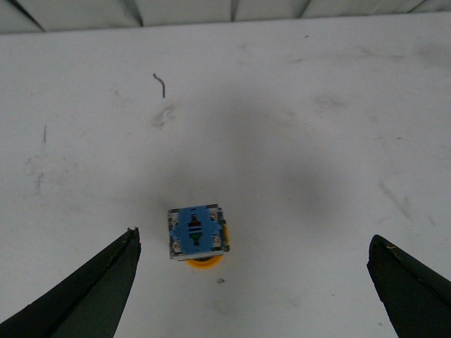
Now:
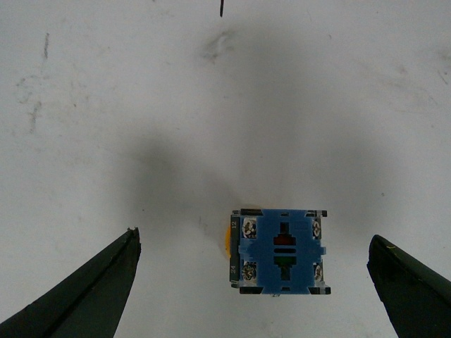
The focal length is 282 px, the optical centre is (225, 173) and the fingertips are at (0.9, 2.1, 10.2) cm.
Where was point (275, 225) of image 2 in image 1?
[188, 216]
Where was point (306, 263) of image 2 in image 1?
[208, 234]
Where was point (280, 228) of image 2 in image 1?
[191, 217]
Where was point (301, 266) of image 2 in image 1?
[205, 236]
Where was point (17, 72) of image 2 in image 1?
[25, 155]
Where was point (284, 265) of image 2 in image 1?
[195, 237]
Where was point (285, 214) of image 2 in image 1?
[193, 209]
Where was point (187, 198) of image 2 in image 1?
[152, 223]
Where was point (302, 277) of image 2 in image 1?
[206, 242]
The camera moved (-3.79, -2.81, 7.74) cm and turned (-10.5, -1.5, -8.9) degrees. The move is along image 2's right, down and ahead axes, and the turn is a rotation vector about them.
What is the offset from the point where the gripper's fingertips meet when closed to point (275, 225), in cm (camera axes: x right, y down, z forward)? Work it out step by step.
In image 1: (188, 216)
Lens distortion: small
Corrected for the turn = (188, 216) rotated by (10.5, 1.5, 8.9) degrees = (194, 159)
Disparity in x = 194 - 275 = -81 px
Pixels from centre = 194 - 225 = -31 px
Depth = (focal length * move right - pixels from centre * move ahead) / disparity = (282 * (-3.79) - (-31) * 7.74) / (-81) = (-1068.78 - (-239.94)) / (-81) = -828.84 / (-81) = 10.2 cm
Right of the camera = (x - centre x) * depth / focal length = (275 - 225) * 10.2 / 282 = 1.8 cm
Down from the camera = (y - centre y) * depth / focal length = (225 - 173) * 10.2 / 282 = 1.9 cm
Offset = (right, down, depth) - fingertips = (1.8, 1.9, 10.2) - (0.9, 2.1, 10.2) = (0.9, -0.2, 0.0) cm
If I closed now, would that point be between the fingertips? yes
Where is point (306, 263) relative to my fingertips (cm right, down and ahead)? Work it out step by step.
In image 1: (208, 234)
Lens distortion: small
Corrected for the turn = (208, 234) rotated by (10.5, 1.5, 8.9) degrees = (211, 179)
Disparity in x = 211 - 306 = -95 px
Pixels from centre = 211 - 225 = -14 px
Depth = (focal length * move right - pixels from centre * move ahead) / disparity = (282 * (-3.79) - (-14) * 7.74) / (-95) = (-1068.78 - (-108.36)) / (-95) = -960.42 / (-95) = 10.1 cm
Right of the camera = (x - centre x) * depth / focal length = (306 - 225) * 10.1 / 282 = 2.9 cm
Down from the camera = (y - centre y) * depth / focal length = (263 - 173) * 10.1 / 282 = 3.2 cm
Offset = (right, down, depth) - fingertips = (2.9, 3.2, 10.1) - (0.9, 2.1, 10.2) = (2.0, 1.1, -0.1) cm
If I closed now, would that point be between the fingertips? maybe
